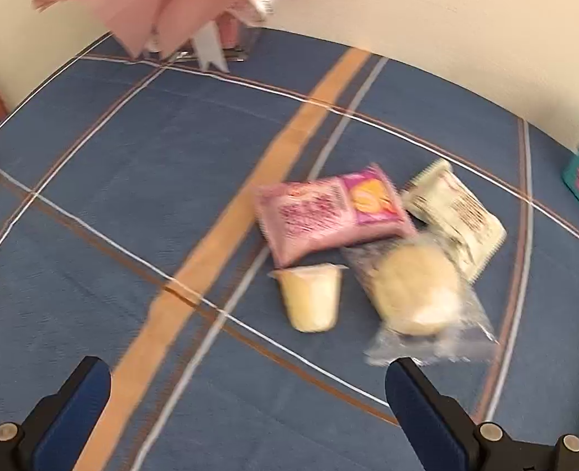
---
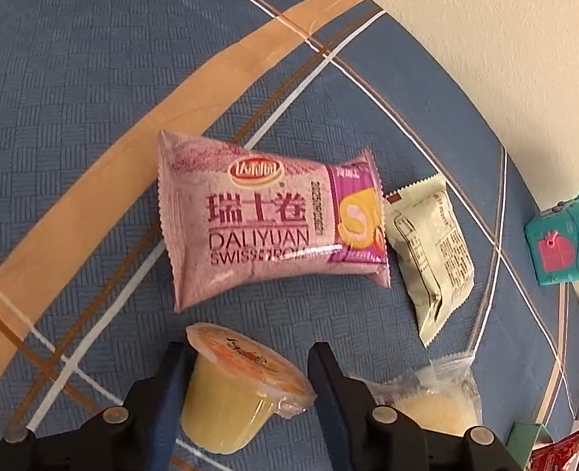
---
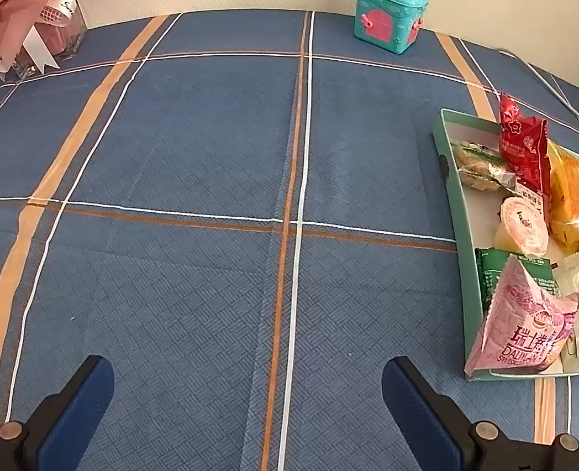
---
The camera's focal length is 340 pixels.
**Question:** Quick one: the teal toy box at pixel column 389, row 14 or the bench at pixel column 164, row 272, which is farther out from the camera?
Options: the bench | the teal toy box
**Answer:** the teal toy box

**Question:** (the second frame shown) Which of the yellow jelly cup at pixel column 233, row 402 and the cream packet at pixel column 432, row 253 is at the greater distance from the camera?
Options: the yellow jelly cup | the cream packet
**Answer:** the cream packet

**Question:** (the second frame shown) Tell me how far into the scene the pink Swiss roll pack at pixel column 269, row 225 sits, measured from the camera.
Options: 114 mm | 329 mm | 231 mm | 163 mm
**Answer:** 114 mm

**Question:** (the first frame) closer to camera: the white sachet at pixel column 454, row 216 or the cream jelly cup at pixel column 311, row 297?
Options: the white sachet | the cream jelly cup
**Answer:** the cream jelly cup

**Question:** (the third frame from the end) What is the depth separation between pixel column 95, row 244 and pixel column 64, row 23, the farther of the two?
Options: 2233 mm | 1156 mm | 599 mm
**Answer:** 599 mm

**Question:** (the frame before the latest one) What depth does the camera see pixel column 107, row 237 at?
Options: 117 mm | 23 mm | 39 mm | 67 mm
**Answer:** 117 mm

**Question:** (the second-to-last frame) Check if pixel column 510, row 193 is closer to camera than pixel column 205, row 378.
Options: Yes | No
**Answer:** No

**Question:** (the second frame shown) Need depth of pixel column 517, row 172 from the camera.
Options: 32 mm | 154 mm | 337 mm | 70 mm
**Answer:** 337 mm

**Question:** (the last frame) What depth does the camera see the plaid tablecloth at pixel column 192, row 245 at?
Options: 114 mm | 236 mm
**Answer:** 236 mm

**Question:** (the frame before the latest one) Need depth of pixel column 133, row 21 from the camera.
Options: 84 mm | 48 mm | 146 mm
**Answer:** 146 mm

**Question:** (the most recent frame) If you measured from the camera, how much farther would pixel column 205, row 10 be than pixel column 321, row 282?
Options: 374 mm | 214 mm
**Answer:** 214 mm

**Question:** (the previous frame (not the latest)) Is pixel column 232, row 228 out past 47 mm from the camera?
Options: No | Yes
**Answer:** Yes

